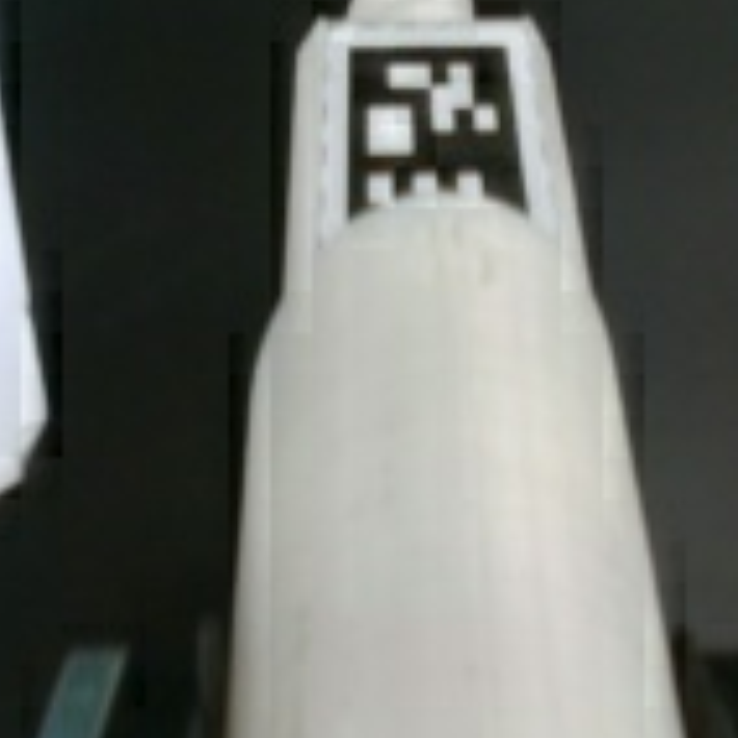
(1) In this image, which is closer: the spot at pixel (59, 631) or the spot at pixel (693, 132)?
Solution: the spot at pixel (59, 631)
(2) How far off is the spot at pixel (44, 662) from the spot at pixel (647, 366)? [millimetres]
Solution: 103 millimeters
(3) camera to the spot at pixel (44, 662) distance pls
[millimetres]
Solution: 126 millimeters
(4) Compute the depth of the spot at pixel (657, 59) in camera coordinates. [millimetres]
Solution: 174 millimeters
